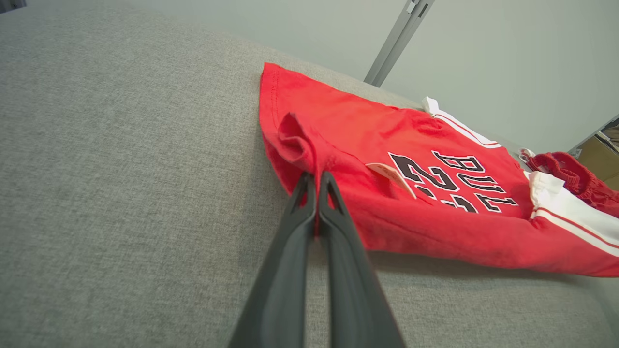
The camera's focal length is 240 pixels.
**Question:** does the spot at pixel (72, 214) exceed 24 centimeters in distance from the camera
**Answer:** Nope

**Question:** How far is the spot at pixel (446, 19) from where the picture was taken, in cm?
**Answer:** The camera is separated from the spot at pixel (446, 19) by 64.5 centimeters.

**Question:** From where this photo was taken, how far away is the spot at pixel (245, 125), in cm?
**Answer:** The camera sees the spot at pixel (245, 125) at a depth of 20.7 centimeters.

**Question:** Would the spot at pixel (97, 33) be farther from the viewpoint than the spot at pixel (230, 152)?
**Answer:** Yep

